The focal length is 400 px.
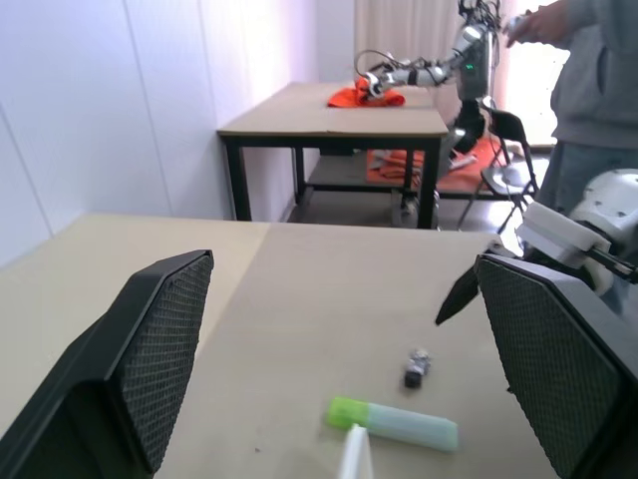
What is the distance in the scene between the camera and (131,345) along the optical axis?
61 mm

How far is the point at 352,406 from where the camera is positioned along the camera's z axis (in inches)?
14.15

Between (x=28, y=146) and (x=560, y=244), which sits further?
(x=28, y=146)

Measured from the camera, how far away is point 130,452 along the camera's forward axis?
2.53 inches

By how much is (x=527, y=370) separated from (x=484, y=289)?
26 millimetres

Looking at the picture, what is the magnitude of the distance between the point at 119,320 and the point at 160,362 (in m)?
0.01

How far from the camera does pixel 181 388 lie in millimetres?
80

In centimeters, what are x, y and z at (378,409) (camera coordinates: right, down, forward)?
(5.5, 15.3, 35.5)

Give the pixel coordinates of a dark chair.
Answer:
[508, 131]

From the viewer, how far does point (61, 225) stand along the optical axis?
72.7 centimetres

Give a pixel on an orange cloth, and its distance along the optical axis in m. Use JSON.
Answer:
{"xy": [361, 98], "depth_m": 1.375}

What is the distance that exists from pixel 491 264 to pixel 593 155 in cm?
108.3

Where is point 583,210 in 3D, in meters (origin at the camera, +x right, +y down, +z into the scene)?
(0.219, -0.026, 0.320)

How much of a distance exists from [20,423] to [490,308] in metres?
0.10

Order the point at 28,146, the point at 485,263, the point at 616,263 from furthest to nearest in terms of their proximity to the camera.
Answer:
the point at 28,146
the point at 616,263
the point at 485,263

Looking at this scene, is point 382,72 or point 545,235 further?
point 382,72

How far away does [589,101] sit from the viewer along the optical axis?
926 millimetres

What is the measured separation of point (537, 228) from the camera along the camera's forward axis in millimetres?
294

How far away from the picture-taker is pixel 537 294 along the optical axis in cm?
7.6
